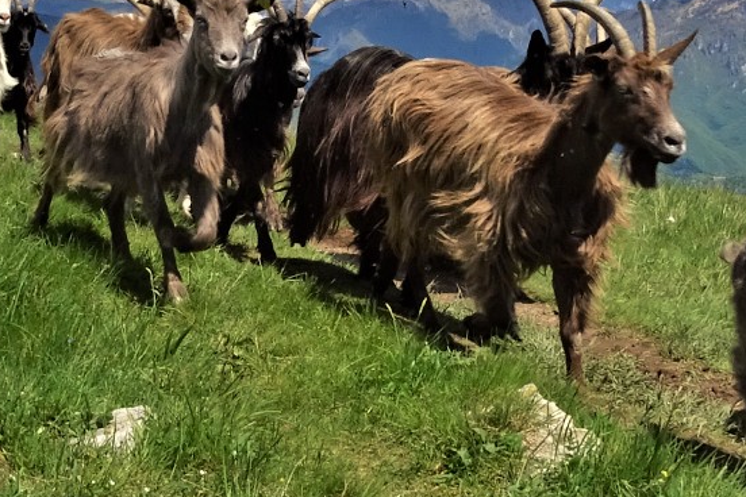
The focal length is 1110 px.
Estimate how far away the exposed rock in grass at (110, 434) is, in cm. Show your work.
Opposite edges: (79, 443), (147, 408)
True size: about 33.4 cm
Size in the image = sqrt((147 - 79)^2 + (443 - 408)^2) = 76 px
Depth = focal length * true size / size in the image = 1110 * 33.4 / 76 = 487.8 cm
